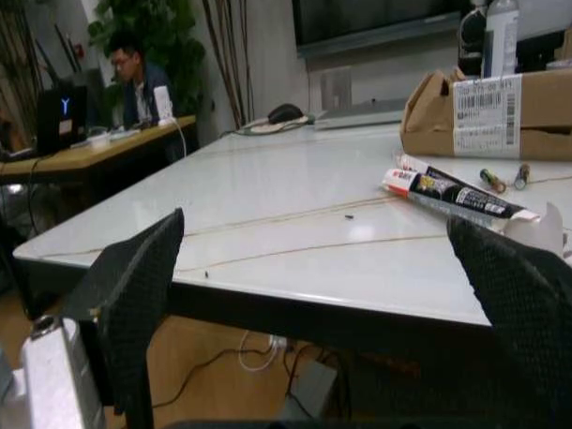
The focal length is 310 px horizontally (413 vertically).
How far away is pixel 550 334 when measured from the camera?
0.077 metres

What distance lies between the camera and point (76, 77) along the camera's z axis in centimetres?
290.2

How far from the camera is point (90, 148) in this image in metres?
1.471

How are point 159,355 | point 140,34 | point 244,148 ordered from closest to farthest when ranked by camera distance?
point 244,148
point 159,355
point 140,34

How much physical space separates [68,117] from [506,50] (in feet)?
6.452

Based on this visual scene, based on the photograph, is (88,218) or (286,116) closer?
(88,218)

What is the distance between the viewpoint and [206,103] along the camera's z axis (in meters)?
3.083

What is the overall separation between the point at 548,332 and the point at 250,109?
2.753 m

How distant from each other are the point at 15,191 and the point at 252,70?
187.6 cm

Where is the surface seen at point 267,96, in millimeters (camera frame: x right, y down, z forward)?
(-166, -814, 2806)

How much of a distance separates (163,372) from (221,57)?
80.69 inches

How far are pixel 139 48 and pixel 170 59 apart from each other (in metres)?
0.408

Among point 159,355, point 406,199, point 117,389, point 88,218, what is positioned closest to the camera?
point 117,389

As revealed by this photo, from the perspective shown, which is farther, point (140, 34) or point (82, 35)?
point (82, 35)

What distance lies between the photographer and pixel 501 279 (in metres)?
0.094

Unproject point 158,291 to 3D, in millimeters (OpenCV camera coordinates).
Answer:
(-41, 18, 96)

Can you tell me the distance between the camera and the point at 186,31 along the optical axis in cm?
270.1

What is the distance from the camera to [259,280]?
0.276m

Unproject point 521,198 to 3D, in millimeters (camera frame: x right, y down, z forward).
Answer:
(244, -13, 314)

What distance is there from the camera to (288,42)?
2596mm

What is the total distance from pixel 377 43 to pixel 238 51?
3.948ft

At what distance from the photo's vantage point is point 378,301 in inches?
8.99

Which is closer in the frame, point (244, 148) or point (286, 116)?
point (244, 148)
